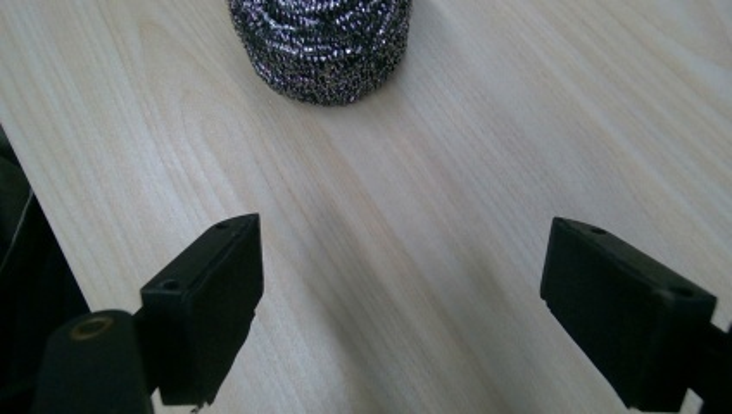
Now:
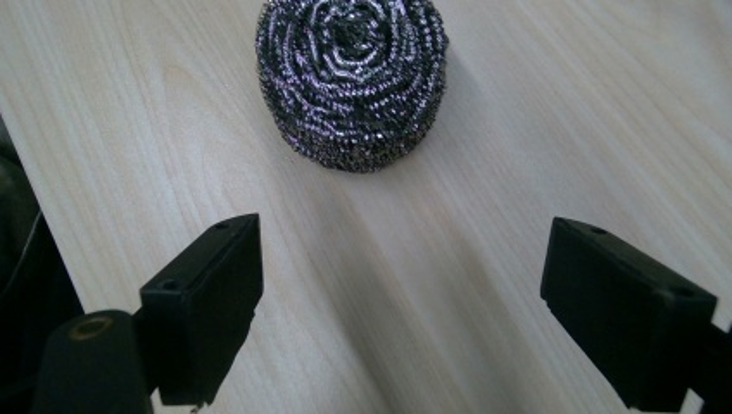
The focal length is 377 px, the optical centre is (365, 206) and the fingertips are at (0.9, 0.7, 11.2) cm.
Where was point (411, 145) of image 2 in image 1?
[383, 70]
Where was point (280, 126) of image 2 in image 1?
[251, 55]
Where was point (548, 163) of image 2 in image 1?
[523, 89]
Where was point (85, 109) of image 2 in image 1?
[64, 70]
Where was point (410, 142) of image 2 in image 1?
[380, 63]
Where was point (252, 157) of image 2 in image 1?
[230, 103]
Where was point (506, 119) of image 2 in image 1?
[477, 48]
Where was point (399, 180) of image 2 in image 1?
[376, 113]
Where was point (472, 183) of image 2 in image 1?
[449, 113]
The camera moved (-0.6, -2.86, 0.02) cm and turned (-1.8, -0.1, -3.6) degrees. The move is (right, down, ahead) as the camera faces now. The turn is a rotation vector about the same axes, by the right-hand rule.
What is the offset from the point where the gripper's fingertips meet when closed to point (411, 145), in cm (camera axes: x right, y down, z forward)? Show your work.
Match in image 1: (383, 70)
Lens distortion: small
Corrected for the turn = (383, 70) rotated by (1.8, 0.1, 3.6) degrees = (393, 58)
Shift in y = 58 − 145 = -87 px
Pixels from centre = 58 − 206 = -148 px
Depth = (focal length × move down − pixels from centre × move ahead) ÷ shift = (377 × (-2.86) − (-148) × 0.02) ÷ (-87) = (-1078.22 − (-2.96)) ÷ (-87) = -1075.26 ÷ (-87) = 12.4 cm
Right of the camera = (x − centre x) × depth ÷ focal length = (411 − 365) × 12.4 ÷ 377 = 1.5 cm
Down from the camera = (y − centre y) × depth ÷ focal length = (145 − 206) × 12.4 ÷ 377 = -2.0 cm
From the fingertips = (right, down, depth) − fingertips = (1.5, -2.0, 12.4) − (0.9, 0.7, 11.2) = (0.6, -2.7, 1.2) cm
Is that point where the fingertips would close? no
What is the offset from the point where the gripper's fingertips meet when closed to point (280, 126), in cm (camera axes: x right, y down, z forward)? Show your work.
Match in image 1: (251, 55)
Lens distortion: small
Corrected for the turn = (251, 55) rotated by (1.8, 0.1, 3.6) degrees = (260, 34)
Shift in y = 34 − 126 = -92 px
Pixels from centre = 34 − 206 = -172 px
Depth = (focal length × move down − pixels from centre × move ahead) ÷ shift = (377 × (-2.86) − (-172) × 0.02) ÷ (-92) = (-1078.22 − (-3.44)) ÷ (-92) = -1074.78 ÷ (-92) = 11.7 cm
Right of the camera = (x − centre x) × depth ÷ focal length = (280 − 365) × 11.7 ÷ 377 = -2.6 cm
Down from the camera = (y − centre y) × depth ÷ focal length = (126 − 206) × 11.7 ÷ 377 = -2.5 cm
From the fingertips = (right, down, depth) − fingertips = (-2.6, -2.5, 11.7) − (0.9, 0.7, 11.2) = (-3.5, -3.2, 0.5) cm
Is that point where the fingertips would close? no
